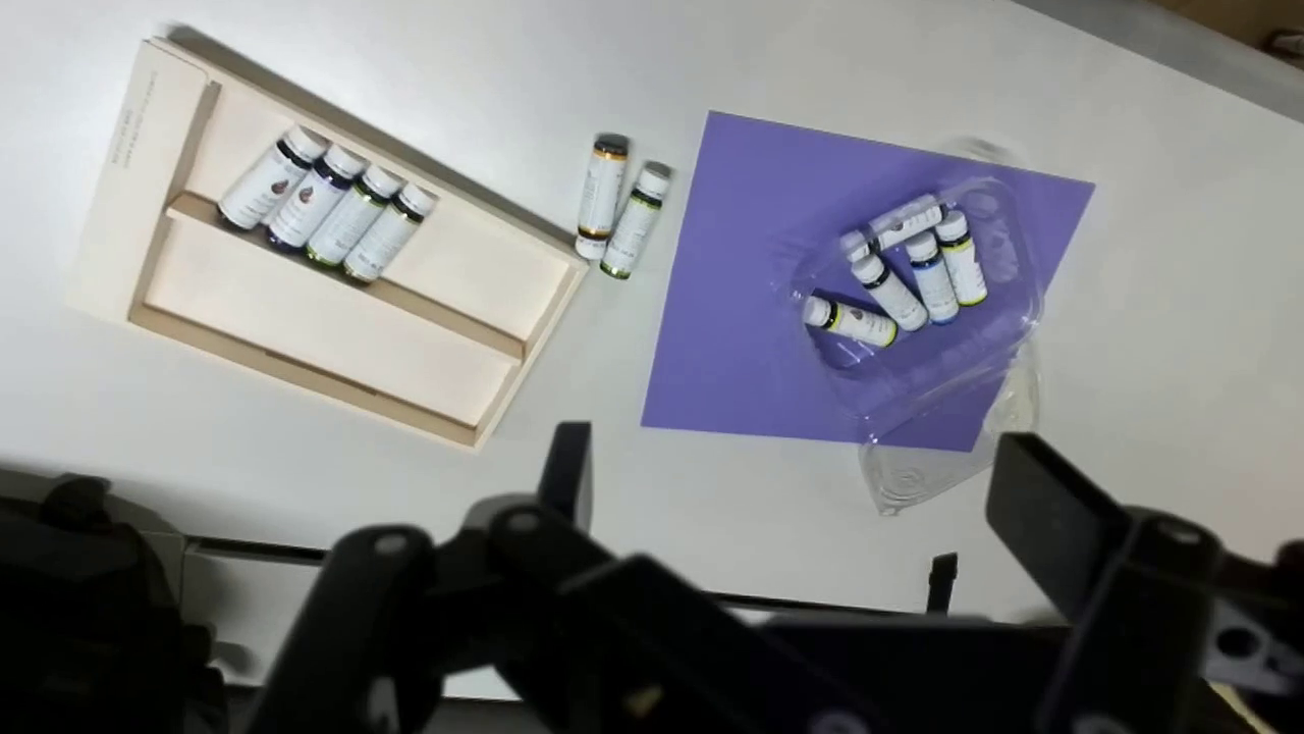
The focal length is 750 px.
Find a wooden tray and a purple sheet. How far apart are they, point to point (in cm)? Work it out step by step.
Wooden tray: pixel (414, 348), depth: about 55.4 cm
Purple sheet: pixel (785, 179), depth: about 55.1 cm
Difference across the image: about 30.1 cm
Depth difference = 55.4 - 55.1 = 0.3 cm
Total distance = sqrt(difference across the image^2 + depth difference^2) = sqrt(30.1^2 + 0.3^2) = 30.1 cm
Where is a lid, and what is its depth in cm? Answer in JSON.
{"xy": [953, 227], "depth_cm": 57.1}
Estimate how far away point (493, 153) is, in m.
0.504
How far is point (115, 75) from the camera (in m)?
0.441
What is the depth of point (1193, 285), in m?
0.672
